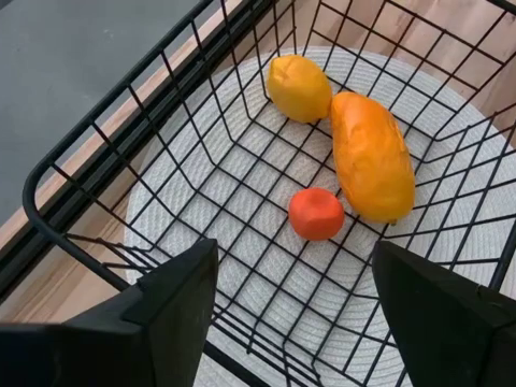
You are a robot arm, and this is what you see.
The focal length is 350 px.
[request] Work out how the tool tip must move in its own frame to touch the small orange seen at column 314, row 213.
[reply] Go 0.9 inches to the right, 1.8 inches down and 5.8 inches forward.
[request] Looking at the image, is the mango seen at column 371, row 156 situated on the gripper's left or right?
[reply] Confirmed: right.
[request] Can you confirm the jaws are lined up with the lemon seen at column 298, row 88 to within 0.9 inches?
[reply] no
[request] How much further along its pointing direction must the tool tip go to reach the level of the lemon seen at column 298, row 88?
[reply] Still 8.5 inches.
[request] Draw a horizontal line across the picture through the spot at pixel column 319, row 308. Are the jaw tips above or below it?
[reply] The jaw tips appear above the spot at pixel column 319, row 308 in the picture.
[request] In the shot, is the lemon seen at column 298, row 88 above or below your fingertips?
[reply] In the shot, the lemon seen at column 298, row 88 is above the fingertips.
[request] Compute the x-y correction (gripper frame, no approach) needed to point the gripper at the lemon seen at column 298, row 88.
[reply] Aligning the claw with the lemon seen at column 298, row 88 in gripper coordinates takes 0.5 inches to the right and 1.6 inches up.
